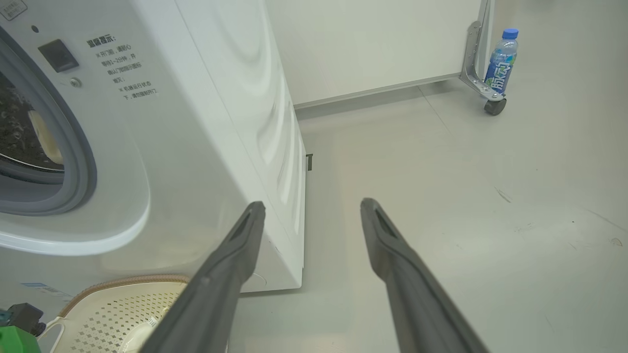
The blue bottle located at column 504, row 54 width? 0.069 meters
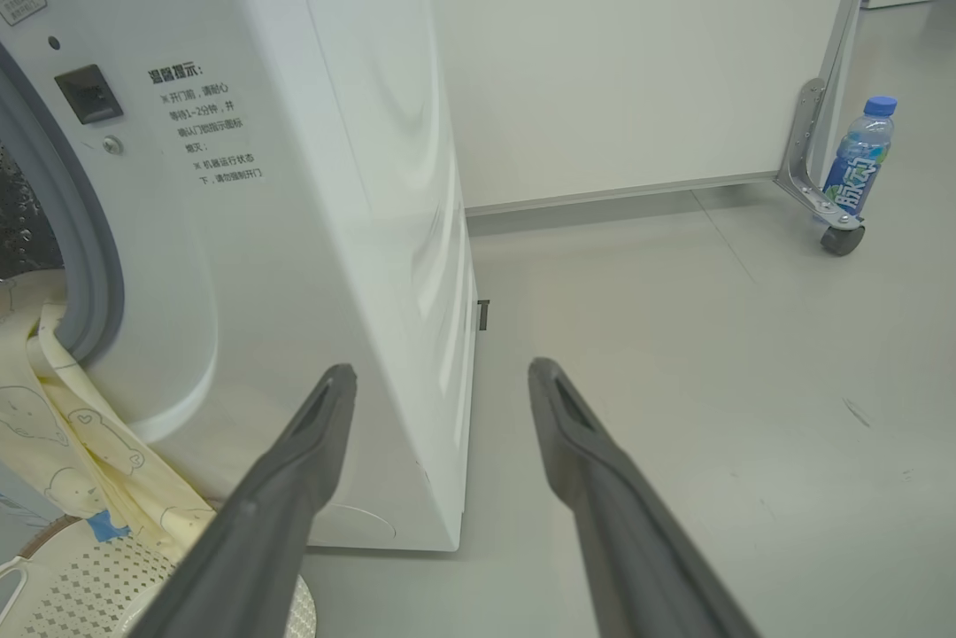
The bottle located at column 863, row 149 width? 0.068 meters
